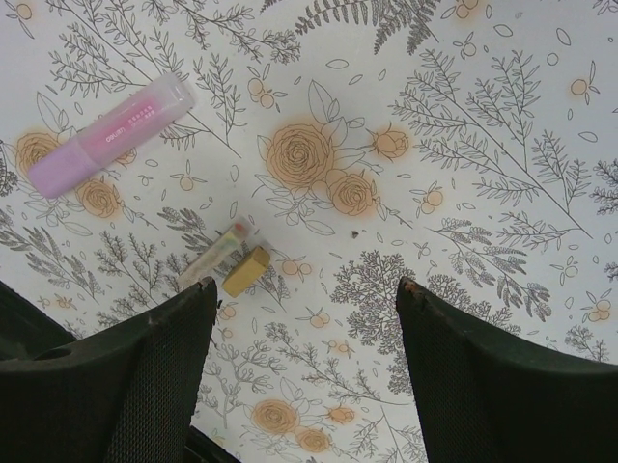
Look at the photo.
To line the gripper up with the pink marker at 166,100, it needs to move 83 millimeters to the left.
The straight-line distance between the gripper tips and the tiny yellowish-brown block at 254,264 is 100 millimeters.
The gripper's remaining advance to be level with the pink marker at 166,100 is 120 millimeters.
